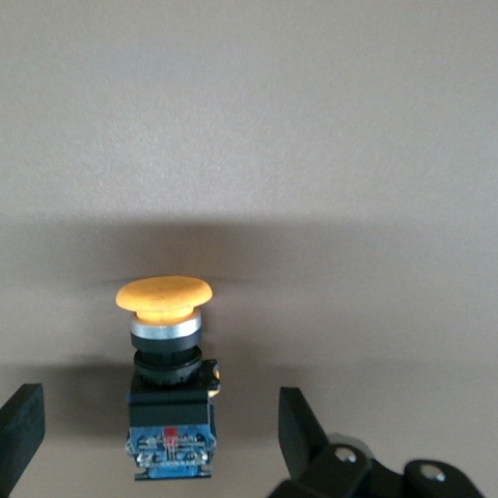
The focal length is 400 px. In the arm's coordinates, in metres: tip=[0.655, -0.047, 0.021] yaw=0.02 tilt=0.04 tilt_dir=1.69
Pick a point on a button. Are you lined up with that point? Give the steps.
Button: at (165, 376)
Where the gripper would land: (165, 396)
Gap right in the image ≈ 0.000 m
Gap up in the image ≈ 0.011 m
Image right, in the arm's axes = (cos(yaw), sin(yaw)) = (cos(0.02), sin(0.02)) = (1.000, 0.020)
Image up, in the arm's axes = (-sin(yaw), cos(yaw)) = (-0.020, 1.000)
Move = gap right × image right + gap up × image up = 0.000 × (1.000, 0.020) + 0.011 × (-0.020, 1.000) = (0.000, 0.011) m
Target = tip + move = (0.655, -0.047) + (0.000, 0.011) = (0.655, -0.036) m
Distance to move = √(0.000² + 0.011²) = 0.011 m
Lined up (within 0.02 m)? 0.011 < 0.02, so yes
